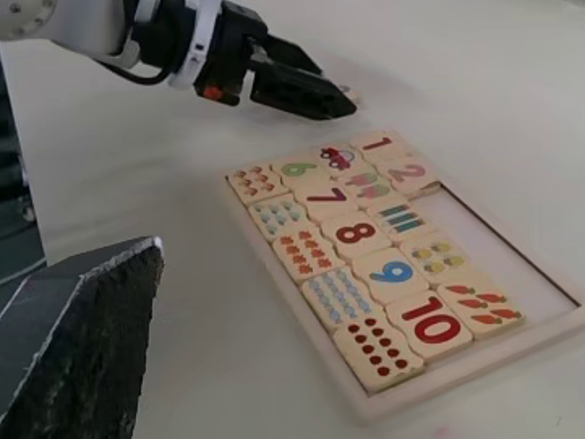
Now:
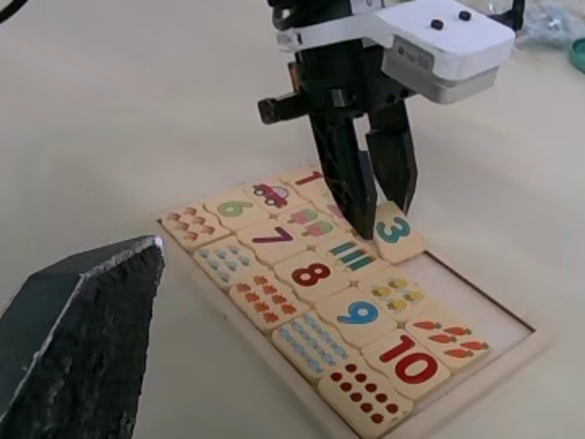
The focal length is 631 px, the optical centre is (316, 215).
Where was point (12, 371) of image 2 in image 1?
on the gripper
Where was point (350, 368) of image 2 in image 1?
[369, 322]
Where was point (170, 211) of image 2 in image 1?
[239, 169]
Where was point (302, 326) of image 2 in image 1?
[333, 279]
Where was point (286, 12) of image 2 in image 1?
moved
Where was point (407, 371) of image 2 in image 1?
[427, 331]
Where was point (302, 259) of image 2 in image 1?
[350, 219]
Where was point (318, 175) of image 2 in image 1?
[387, 141]
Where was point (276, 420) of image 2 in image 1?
[287, 362]
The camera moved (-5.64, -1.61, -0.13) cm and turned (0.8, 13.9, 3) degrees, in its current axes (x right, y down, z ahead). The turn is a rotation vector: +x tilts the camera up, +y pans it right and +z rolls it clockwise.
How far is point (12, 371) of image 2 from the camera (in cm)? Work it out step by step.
In image 1: it moves with the camera, so can't triangulate
Depth by eye ≈ 6.1 cm
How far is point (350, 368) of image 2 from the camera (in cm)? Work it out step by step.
In image 1: (369, 322)
Lens distortion: small
Without the rotation = (369, 322) rotated by (-0.8, -13.9, -3) degrees = (221, 333)
Shift in x = 221 - 350 = -129 px
Pixels from centre = 221 - 316 = -95 px
Depth = (focal length * move right - pixels from centre * move ahead) / shift = (631 * (-5.64) - (-95) * (-0.13)) / (-129) = (-3558.84 - 12.35) / (-129) = -3571.19 / (-129) = 27.7 cm
